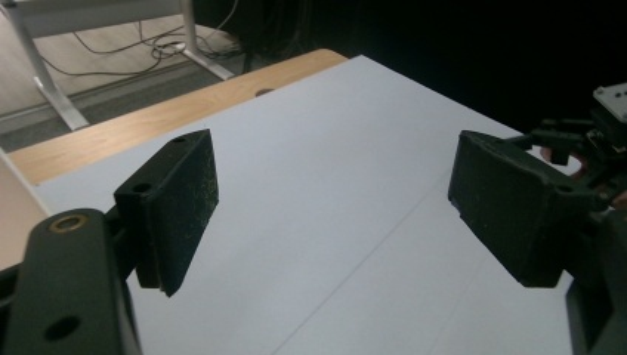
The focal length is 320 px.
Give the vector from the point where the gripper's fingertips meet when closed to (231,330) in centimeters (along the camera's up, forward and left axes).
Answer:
(-12.9, 15.3, 7.2)

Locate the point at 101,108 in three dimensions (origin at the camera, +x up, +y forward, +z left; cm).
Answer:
(33.3, 153.5, 102.3)

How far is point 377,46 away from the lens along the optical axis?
1482mm

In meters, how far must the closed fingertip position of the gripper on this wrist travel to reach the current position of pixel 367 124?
0.414

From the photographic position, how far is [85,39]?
6.614 feet

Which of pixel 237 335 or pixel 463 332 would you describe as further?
pixel 463 332

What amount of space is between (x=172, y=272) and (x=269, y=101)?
0.466 metres

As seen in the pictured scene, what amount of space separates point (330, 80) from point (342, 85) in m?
0.025

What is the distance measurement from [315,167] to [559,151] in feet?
0.997

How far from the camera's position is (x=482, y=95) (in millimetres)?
1212

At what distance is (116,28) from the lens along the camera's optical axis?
2.176 metres

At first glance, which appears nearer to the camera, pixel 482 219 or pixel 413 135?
pixel 482 219

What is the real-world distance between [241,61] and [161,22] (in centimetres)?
79.8

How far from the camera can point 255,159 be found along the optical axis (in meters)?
0.412

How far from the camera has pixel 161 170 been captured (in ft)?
0.258

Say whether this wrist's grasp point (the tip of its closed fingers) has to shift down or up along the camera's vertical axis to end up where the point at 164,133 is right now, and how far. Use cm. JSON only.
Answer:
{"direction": "up", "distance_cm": 5.4}

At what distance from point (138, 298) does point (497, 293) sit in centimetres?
33.8

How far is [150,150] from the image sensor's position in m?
0.400

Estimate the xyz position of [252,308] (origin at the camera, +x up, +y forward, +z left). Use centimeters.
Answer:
(-11.3, 27.6, 5.3)

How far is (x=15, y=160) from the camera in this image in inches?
15.33

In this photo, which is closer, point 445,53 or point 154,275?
point 154,275

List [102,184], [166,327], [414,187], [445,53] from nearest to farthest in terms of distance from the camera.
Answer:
[166,327] → [102,184] → [414,187] → [445,53]

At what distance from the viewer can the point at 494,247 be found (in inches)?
3.46

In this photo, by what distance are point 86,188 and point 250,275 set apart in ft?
0.682

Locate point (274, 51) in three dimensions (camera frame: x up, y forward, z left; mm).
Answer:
(769, 1942, 237)

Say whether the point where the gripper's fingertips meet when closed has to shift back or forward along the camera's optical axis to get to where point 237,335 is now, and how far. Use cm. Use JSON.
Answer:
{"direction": "forward", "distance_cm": 15.1}

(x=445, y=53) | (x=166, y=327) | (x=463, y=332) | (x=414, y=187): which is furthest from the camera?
(x=445, y=53)
